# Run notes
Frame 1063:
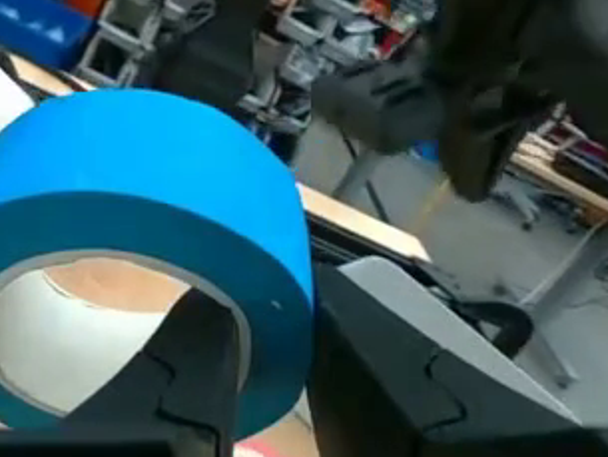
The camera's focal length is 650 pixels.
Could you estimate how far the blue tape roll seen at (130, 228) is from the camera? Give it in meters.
0.080

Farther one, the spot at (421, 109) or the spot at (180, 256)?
spot at (421, 109)

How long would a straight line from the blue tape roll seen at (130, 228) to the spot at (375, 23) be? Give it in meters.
2.220

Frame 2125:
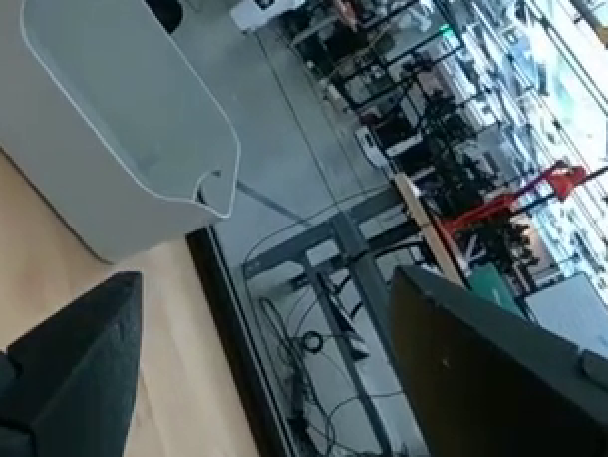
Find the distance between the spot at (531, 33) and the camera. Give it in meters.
4.515

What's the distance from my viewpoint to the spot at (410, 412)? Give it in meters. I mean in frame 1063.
0.064

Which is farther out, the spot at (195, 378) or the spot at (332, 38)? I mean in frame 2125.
spot at (332, 38)

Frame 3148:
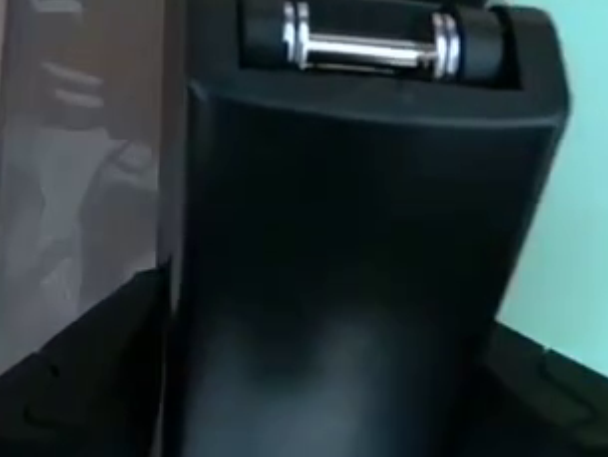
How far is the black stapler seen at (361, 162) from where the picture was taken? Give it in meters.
0.056

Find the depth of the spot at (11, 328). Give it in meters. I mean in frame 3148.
0.159

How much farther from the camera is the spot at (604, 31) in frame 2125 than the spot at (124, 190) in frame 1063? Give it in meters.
4.177

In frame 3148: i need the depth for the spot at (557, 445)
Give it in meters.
0.064

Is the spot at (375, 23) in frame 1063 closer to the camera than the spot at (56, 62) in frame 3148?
no

